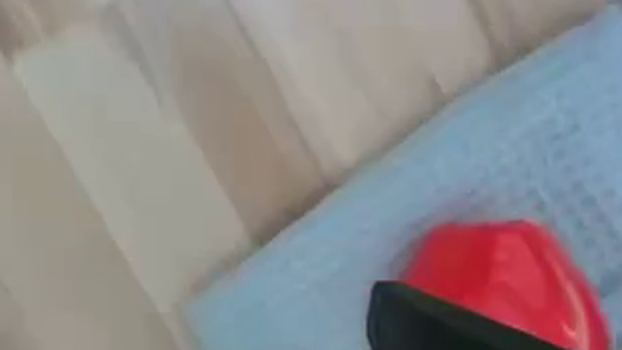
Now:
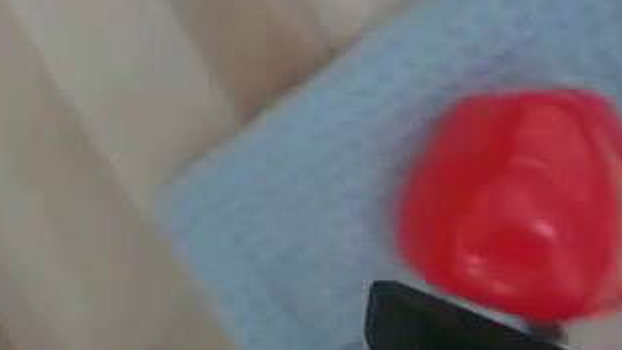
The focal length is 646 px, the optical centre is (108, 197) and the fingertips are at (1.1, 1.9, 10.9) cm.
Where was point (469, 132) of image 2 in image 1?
[445, 252]
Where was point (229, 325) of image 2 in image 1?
out of view
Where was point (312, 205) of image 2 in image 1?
[322, 313]
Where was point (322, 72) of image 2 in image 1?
[325, 204]
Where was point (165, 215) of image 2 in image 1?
[195, 326]
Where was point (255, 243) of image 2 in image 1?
[274, 347]
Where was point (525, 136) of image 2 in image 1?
[490, 255]
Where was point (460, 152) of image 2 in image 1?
[439, 268]
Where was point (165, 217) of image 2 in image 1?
[195, 328]
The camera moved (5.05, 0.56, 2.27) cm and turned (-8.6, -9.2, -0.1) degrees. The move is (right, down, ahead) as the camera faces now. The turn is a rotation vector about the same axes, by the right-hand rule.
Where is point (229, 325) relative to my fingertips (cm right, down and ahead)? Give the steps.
Match in image 1: out of view, so can't triangulate
Estimated depth: about 20.8 cm
Right of the camera = (x - centre x) * depth / focal length = (229 - 108) * 20.8 / 646 = 3.9 cm
Down from the camera = (y - centre y) * depth / focal length = (325 - 197) * 20.8 / 646 = 4.1 cm
From the fingertips = (right, down, depth) - fingertips = (3.9, 4.1, 20.8) - (1.1, 1.9, 10.9) = (2.8, 2.2, 9.9) cm
Would the fingertips close on that exact spot? no
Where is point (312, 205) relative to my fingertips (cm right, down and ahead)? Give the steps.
Match in image 1: (322, 313)
Lens distortion: small
Corrected for the turn = (322, 313) rotated by (8.6, 9.2, 0.1) degrees = (440, 220)
Disparity in x = 440 - 312 = 128 px
Pixels from centre = 440 - 108 = 332 px
Depth = (focal length * move right - pixels from centre * move ahead) / disparity = (646 * 5.05 - 332 * 2.27) / 128 = (3262.3 - 753.64) / 128 = 2508.66 / 128 = 19.6 cm
Right of the camera = (x - centre x) * depth / focal length = (312 - 108) * 19.6 / 646 = 6.2 cm
Down from the camera = (y - centre y) * depth / focal length = (205 - 197) * 19.6 / 646 = 0.2 cm
From the fingertips = (right, down, depth) - fingertips = (6.2, 0.2, 19.6) - (1.1, 1.9, 10.9) = (5.1, -1.7, 8.7) cm
Would the fingertips close on that exact spot? no
